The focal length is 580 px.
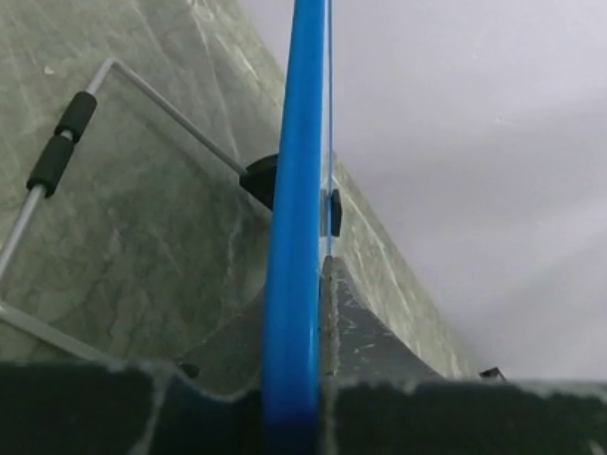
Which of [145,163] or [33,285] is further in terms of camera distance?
[145,163]

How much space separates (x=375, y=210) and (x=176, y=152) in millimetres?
290

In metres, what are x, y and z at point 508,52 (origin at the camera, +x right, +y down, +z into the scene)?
(0.179, -0.153, 0.487)

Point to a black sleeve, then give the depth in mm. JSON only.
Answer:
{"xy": [53, 157], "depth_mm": 238}

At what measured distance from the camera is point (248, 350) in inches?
3.40

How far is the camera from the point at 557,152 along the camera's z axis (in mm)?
510

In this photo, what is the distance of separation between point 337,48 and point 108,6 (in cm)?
24.6

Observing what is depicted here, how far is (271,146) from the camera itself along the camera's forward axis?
41.8cm

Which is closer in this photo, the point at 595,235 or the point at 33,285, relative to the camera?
the point at 33,285

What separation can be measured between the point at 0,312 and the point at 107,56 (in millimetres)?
161

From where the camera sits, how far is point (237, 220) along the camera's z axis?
1.098 ft

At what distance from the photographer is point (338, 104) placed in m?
0.538

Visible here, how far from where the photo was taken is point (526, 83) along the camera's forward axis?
0.493 m

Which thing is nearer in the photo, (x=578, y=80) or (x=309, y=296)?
(x=309, y=296)

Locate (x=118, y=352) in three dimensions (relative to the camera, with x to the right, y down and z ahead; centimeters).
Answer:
(-6.9, 4.7, 22.5)

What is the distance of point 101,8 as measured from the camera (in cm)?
31.8

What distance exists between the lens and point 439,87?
513 mm

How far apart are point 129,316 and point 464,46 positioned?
1.266 feet
